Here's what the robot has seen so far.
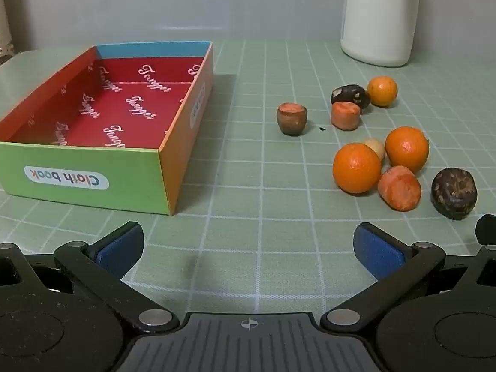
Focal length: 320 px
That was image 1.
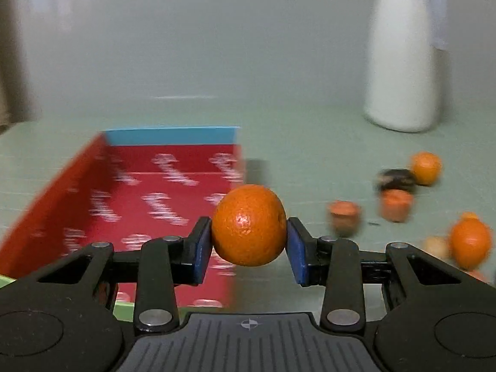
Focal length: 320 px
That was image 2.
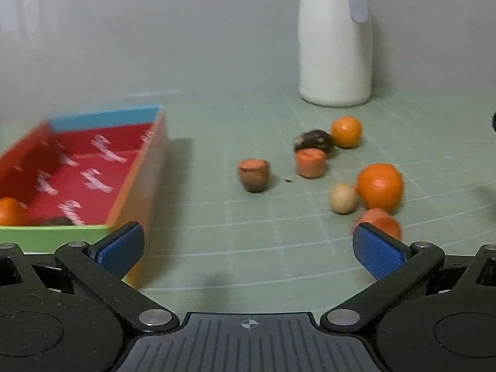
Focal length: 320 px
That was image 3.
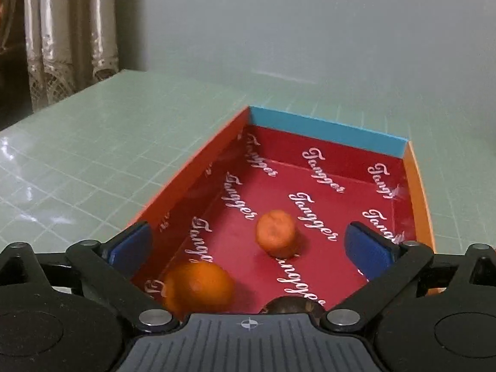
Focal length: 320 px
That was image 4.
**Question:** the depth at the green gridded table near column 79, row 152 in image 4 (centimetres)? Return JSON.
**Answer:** {"result_cm": 31.9}

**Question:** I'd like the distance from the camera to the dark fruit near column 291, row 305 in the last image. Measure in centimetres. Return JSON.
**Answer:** {"result_cm": 15.1}

